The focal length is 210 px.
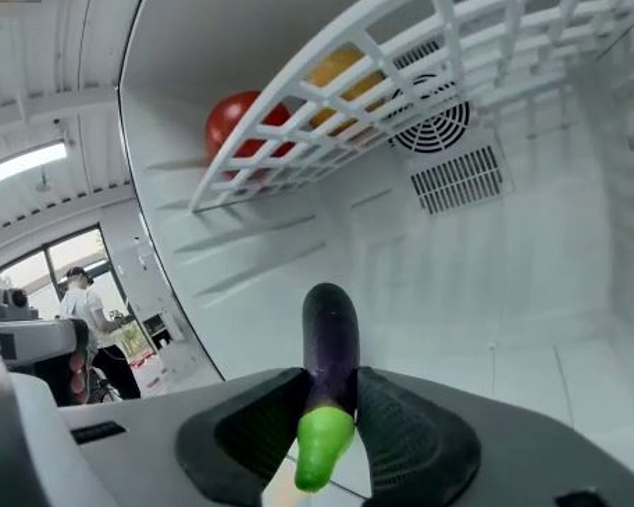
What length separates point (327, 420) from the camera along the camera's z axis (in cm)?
8.1

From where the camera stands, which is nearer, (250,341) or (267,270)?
(250,341)

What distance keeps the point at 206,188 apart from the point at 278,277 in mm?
116

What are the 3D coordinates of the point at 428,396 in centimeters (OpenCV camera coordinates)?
(4.1, 5.4, 6.3)

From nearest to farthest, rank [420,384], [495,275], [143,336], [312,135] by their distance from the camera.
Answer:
[420,384] → [312,135] → [495,275] → [143,336]

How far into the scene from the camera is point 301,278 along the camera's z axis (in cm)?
24.4

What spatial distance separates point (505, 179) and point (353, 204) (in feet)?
0.570

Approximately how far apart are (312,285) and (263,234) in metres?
0.085

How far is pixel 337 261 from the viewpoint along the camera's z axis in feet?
0.955

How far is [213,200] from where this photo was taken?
0.188m

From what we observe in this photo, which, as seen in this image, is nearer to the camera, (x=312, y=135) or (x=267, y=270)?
(x=312, y=135)

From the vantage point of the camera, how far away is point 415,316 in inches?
10.04

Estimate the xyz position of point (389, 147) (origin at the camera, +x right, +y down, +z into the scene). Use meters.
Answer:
(0.081, -0.121, 0.217)

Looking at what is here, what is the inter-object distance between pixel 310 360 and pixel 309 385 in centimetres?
1.3

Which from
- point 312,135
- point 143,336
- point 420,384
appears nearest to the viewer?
point 420,384

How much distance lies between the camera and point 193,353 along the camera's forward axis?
2.385m

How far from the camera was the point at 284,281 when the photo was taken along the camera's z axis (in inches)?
8.96

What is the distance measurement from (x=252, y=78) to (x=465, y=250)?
316mm

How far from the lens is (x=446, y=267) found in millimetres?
213

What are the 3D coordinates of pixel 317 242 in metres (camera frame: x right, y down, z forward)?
(0.001, -0.015, 0.277)

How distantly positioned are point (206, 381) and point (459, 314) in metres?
2.815

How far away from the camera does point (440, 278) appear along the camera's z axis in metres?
0.222

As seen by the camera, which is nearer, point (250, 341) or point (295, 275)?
point (250, 341)
